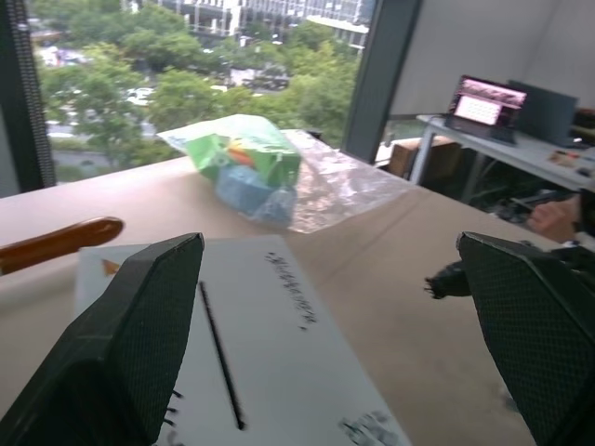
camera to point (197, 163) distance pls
Approximately 22.9 inches
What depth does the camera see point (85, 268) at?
Approximately 7.4 inches
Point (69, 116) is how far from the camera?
Approximately 34.4 inches
